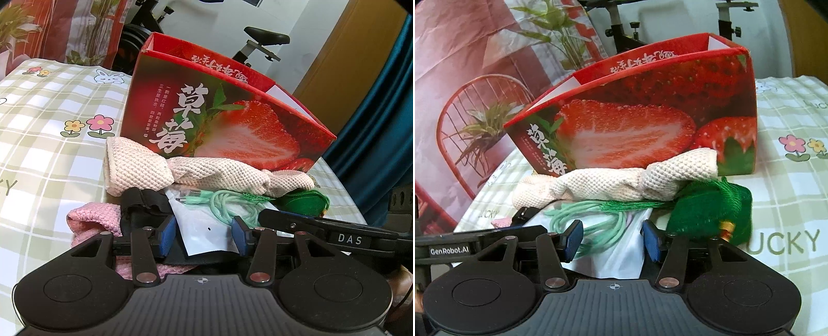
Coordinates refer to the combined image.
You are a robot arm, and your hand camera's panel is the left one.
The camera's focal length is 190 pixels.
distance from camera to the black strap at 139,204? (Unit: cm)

14.6

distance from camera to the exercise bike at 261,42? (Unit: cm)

78.4

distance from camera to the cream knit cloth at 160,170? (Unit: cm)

18.3

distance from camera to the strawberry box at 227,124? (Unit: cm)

20.8

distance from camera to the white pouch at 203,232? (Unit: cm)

14.3

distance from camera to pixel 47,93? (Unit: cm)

23.0

